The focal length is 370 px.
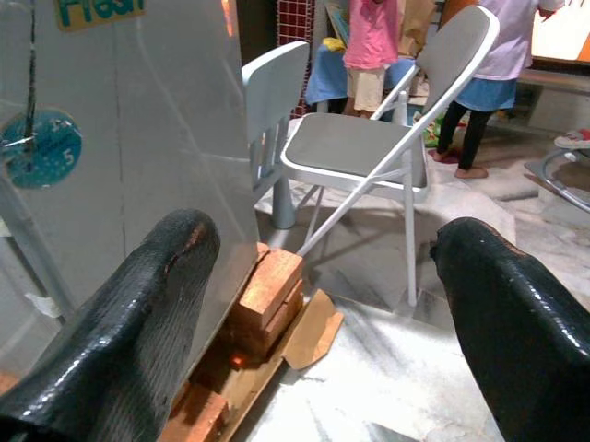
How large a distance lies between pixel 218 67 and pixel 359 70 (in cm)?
94.0

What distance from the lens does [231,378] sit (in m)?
0.85

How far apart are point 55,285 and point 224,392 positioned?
56.3cm

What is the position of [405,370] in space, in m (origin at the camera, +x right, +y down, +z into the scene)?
(0.264, 0.368, 0.893)

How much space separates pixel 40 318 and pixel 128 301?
17.45 inches

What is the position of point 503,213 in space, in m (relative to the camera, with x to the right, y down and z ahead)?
(0.778, -0.016, 1.384)

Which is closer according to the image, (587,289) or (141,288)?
(141,288)

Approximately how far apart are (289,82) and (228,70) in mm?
375

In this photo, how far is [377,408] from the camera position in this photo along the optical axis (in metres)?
0.83

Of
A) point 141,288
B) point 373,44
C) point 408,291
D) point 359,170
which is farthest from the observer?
point 373,44

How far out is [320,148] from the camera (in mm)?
940

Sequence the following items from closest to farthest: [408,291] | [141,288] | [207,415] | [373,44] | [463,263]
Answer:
[141,288] → [463,263] → [207,415] → [408,291] → [373,44]

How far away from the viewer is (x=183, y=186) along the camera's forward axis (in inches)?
21.38

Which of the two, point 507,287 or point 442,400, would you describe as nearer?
point 507,287

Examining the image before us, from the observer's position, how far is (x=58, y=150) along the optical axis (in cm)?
33.8

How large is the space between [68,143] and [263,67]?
543mm

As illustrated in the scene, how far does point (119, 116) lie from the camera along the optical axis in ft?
1.31

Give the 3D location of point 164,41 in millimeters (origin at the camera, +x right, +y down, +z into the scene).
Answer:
(-156, -211, 445)

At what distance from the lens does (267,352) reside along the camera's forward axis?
0.88 metres

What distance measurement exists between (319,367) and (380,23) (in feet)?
3.71

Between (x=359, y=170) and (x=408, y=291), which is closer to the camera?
(x=359, y=170)

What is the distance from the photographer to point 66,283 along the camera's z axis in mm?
381

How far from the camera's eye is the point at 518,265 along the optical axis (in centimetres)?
7.2
